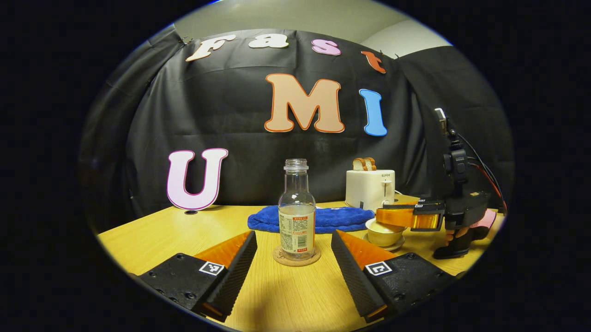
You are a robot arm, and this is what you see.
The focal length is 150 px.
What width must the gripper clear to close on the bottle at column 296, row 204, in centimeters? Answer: About 5.1 centimeters
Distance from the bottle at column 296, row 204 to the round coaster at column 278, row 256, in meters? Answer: About 0.117 meters
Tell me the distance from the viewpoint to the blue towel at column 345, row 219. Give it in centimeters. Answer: About 32.2 centimeters
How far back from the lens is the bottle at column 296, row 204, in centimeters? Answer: About 19.2 centimeters
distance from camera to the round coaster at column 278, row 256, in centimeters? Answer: About 20.7 centimeters
